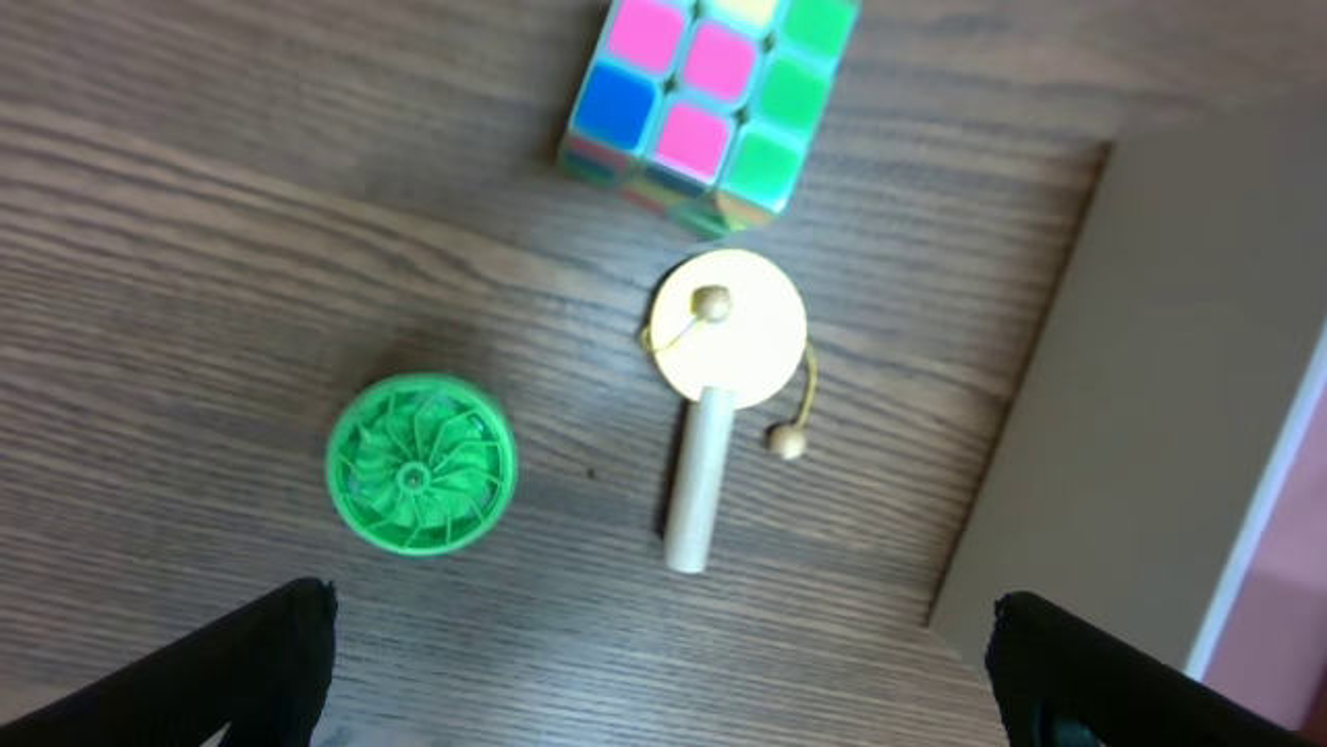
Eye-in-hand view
1. Seen from the camera, which direction should I sweep my arm to get from the green ribbed disc over to the pastel puzzle cube near column 710, row 100: right or left?
right
2. If a pan meant to centre the green ribbed disc went the right way but far too far, which edge of the view would the green ribbed disc drift toward, left or right?
right
